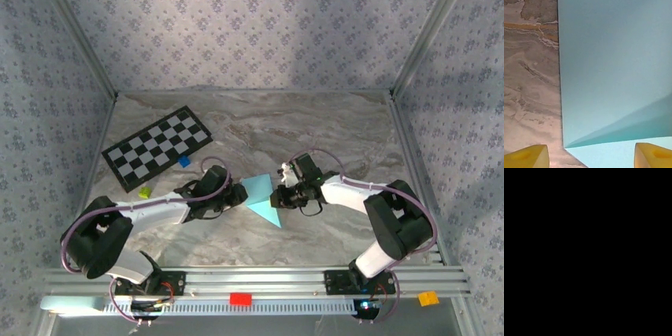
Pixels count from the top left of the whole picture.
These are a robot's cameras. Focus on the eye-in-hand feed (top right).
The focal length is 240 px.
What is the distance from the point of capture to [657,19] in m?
0.178

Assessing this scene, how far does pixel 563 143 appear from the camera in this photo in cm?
14.2

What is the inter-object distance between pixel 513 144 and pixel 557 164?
0.031m

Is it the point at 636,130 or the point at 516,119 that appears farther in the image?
the point at 636,130

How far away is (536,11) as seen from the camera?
0.396ft

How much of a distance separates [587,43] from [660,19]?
2.83 inches

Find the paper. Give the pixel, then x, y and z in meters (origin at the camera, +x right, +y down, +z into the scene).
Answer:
(617, 55), at (0.020, -0.019, 0.158)

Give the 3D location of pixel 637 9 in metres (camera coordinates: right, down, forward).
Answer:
(0.035, -0.052, 0.163)

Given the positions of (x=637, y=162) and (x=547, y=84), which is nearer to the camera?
(x=637, y=162)

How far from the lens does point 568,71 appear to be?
13.7cm

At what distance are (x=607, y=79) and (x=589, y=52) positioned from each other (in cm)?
2.3

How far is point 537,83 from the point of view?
0.416ft

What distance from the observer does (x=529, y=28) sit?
0.120 metres

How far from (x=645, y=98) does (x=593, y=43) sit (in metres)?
0.065

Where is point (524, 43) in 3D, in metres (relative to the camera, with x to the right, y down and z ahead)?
(-0.033, -0.021, 0.120)

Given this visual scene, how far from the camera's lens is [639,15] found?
0.543ft

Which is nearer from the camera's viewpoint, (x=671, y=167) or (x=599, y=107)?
(x=671, y=167)

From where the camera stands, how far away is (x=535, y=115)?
129mm
